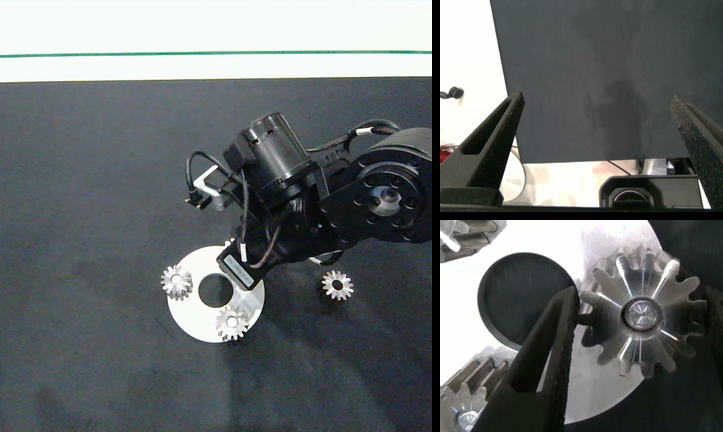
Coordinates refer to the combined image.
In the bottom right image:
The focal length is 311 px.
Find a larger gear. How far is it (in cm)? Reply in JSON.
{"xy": [641, 320], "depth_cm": 10.9}
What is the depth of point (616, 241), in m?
0.139
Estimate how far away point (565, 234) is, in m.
0.140
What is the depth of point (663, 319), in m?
0.110
